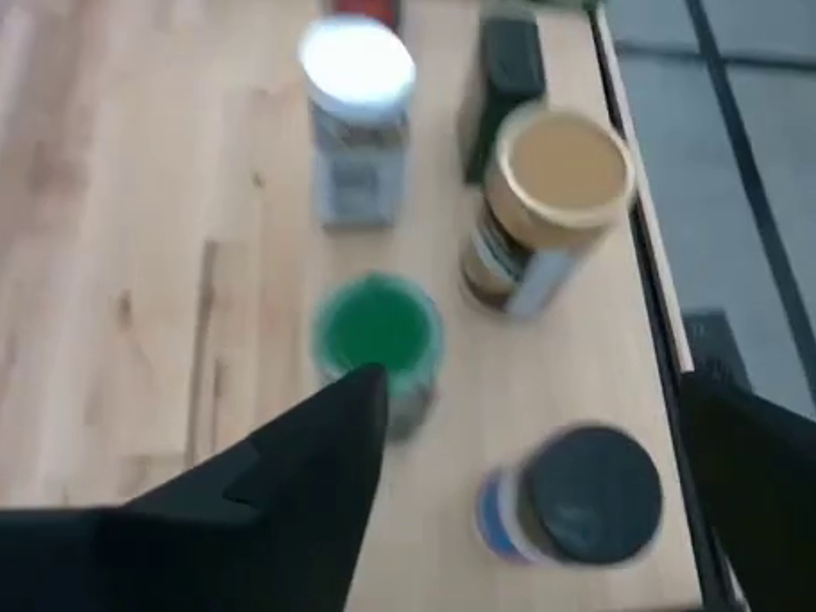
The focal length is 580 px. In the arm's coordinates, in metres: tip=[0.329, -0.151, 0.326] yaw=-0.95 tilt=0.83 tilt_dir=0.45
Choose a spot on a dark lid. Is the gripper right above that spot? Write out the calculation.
Dark lid: at (593, 489)
Where the gripper would land: (430, 503)
Error right in the image ≈ 0.038 m
Error up in the image ≈ -0.007 m (as if seen from straight overhead; perspective puts the point's pixel above the landing spot)
Image right, in the arm's axes = (cos(yaw), sin(yaw)) = (cos(-0.95), sin(-0.95)) = (0.582, -0.813)
Image up, in the arm's axes = (-sin(yaw), cos(yaw)) = (0.813, 0.582)
Move = error right · image right + error up · image up = 0.038 · (0.582, -0.813) + (-0.007) · (0.813, 0.582) = (0.016, -0.035) m
Goal = tip + move = (0.329, -0.151) + (0.016, -0.035) = (0.345, -0.186) m
Distance to move = √(0.016² + (-0.035)²) = 0.038 m
Lined up (within 0.02 m)? 0.038 ≥ 0.02, so no
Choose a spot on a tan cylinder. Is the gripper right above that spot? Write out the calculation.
Tan cylinder: at (561, 176)
Where the gripper would land: (430, 503)
Error right in the image ≈ 0.035 m
Error up in the image ≈ 0.114 m
Image right, in the arm's axes = (cos(yaw), sin(yaw)) = (cos(-0.95), sin(-0.95)) = (0.582, -0.813)
Image up, in the arm's axes = (-sin(yaw), cos(yaw)) = (0.813, 0.582)
Move = error right · image right + error up · image up = 0.035 · (0.582, -0.813) + 0.114 · (0.813, 0.582) = (0.113, 0.038) m
Goal = tip + move = (0.329, -0.151) + (0.113, 0.038) = (0.442, -0.113) m
Distance to move = √(0.113² + 0.038²) = 0.119 m
Lined up (within 0.02 m)? 0.119 ≥ 0.02, so no
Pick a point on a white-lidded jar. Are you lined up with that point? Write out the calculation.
White-lidded jar: at (358, 65)
Where the gripper would land: (430, 503)
Error right in the image ≈ -0.049 m
Error up in the image ≈ 0.160 m
Image right, in the arm's axes = (cos(yaw), sin(yaw)) = (cos(-0.95), sin(-0.95)) = (0.582, -0.813)
Image up, in the arm's axes = (-sin(yaw), cos(yaw)) = (0.813, 0.582)
Move = error right · image right + error up · image up = -0.049 · (0.582, -0.813) + 0.160 · (0.813, 0.582) = (0.102, 0.133) m
Goal = tip + move = (0.329, -0.151) + (0.102, 0.133) = (0.431, -0.018) m
Distance to move = √(0.102² + 0.133²) = 0.168 m
Lined up (within 0.02 m)? 0.168 ≥ 0.02, so no
